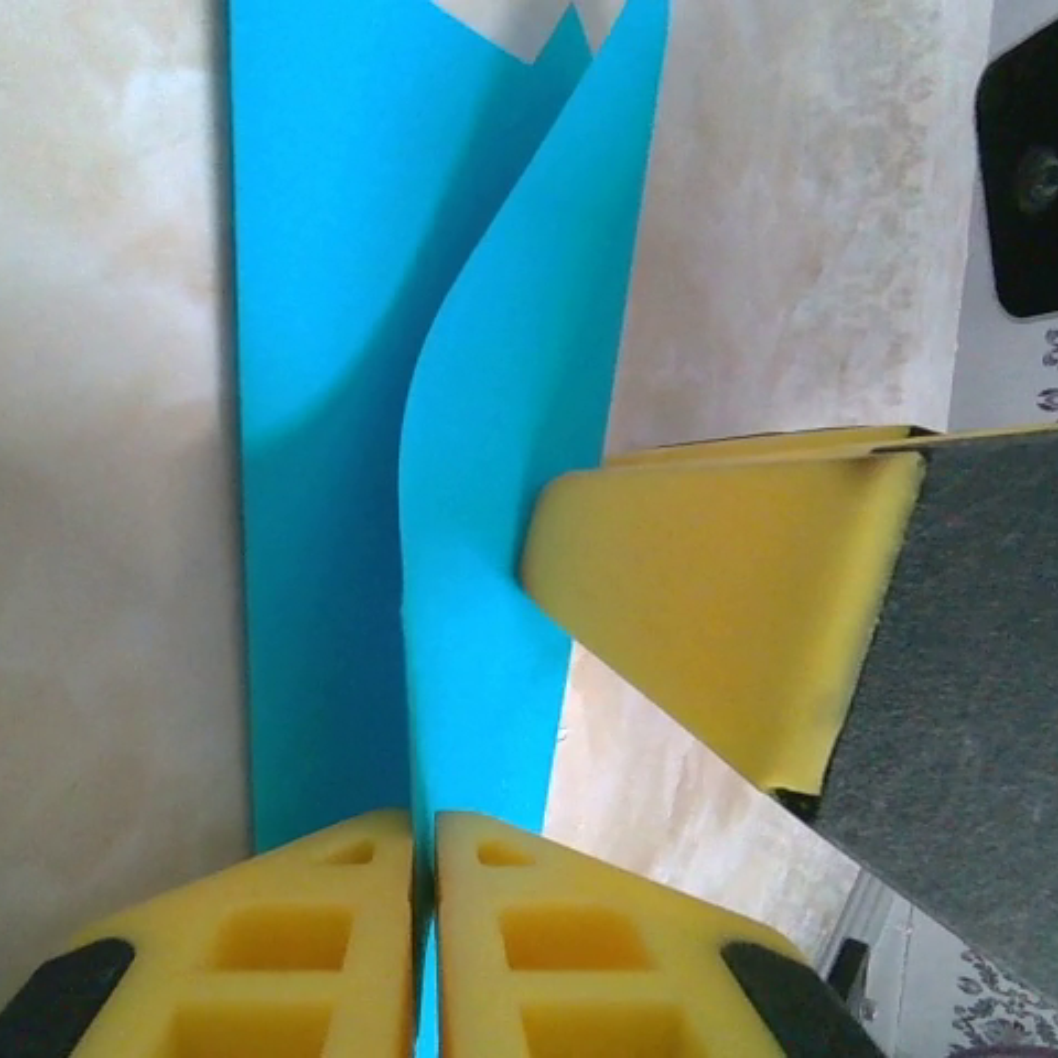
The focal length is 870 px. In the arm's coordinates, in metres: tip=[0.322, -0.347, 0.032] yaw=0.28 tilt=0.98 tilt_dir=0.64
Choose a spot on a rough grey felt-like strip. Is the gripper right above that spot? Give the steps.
Rough grey felt-like strip: pixel (986, 765)
Going straight down, the gripper lands at: (341, 820)
Error right in the picture ≈ 0.019 m
Error up in the picture ≈ 0.016 m
Picture right, in the arm's axes = (cos(yaw), sin(yaw)) = (cos(0.28), sin(0.28)) = (0.961, 0.276)
Picture up, in the arm's axes = (-sin(yaw), cos(yaw)) = (-0.276, 0.961)
Move = error right * picture right + error up * picture up = 0.019 * (0.961, 0.276) + 0.016 * (-0.276, 0.961) = (0.014, 0.021) m
Target = tip + move = (0.322, -0.347) + (0.014, 0.021) = (0.336, -0.326) m
Length of the move = sqrt(0.014^2 + 0.021^2) = 0.025 m
Lined up (within 0.02 m)? 0.025 >= 0.02, so no
